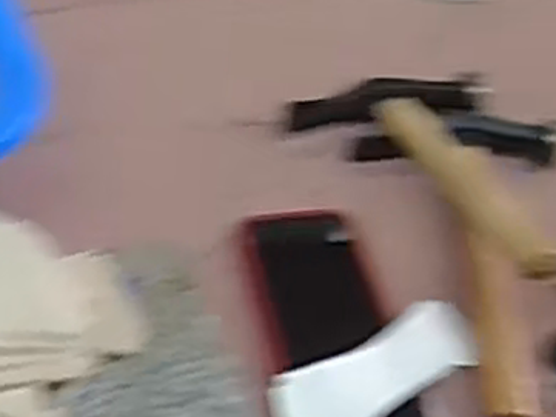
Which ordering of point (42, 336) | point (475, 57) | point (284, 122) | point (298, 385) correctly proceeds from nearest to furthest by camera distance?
point (42, 336) < point (298, 385) < point (284, 122) < point (475, 57)

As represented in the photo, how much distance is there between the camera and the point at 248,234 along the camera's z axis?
643 mm

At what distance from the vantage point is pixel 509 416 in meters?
0.585

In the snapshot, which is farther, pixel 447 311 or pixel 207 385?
pixel 447 311

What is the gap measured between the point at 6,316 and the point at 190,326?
12.6 cm

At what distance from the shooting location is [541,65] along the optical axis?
0.823 meters

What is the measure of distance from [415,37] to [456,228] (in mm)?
237

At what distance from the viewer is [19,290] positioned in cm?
50.5

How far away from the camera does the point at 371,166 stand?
0.692m

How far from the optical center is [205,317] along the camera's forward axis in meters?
0.603

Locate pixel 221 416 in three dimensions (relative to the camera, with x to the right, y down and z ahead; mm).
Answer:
(-30, 109, 543)

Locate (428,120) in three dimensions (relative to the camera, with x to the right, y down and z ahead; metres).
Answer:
(0.099, -0.057, 0.690)

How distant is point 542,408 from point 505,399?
0.021 metres

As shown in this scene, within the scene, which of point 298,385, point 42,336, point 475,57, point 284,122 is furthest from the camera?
point 475,57

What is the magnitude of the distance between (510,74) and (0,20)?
0.418 meters

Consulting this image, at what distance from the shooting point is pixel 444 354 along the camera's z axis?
603 millimetres

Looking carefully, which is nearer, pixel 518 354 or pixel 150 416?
pixel 150 416

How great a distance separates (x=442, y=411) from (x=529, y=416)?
48mm

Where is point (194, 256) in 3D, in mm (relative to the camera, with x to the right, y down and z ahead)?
(-50, 29, 631)

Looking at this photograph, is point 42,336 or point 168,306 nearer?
point 42,336

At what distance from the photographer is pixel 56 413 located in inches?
20.42

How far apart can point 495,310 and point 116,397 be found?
0.756ft

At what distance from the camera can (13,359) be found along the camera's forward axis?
1.652ft
